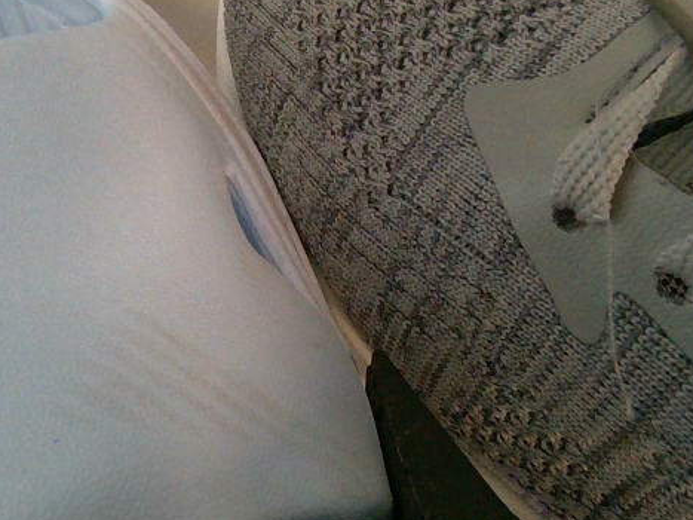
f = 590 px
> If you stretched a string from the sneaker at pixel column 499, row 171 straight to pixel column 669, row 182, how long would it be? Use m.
That's roughly 0.021 m.
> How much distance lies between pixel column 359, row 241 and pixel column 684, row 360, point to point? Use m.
It's about 0.047 m.
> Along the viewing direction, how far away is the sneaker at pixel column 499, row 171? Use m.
The camera is 0.083 m from the sneaker at pixel column 499, row 171.
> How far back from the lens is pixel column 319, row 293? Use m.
The depth is 0.095 m.
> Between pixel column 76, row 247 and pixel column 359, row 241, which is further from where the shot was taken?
Pixel column 359, row 241 is further.
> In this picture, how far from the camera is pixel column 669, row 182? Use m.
I'd estimate 0.073 m.
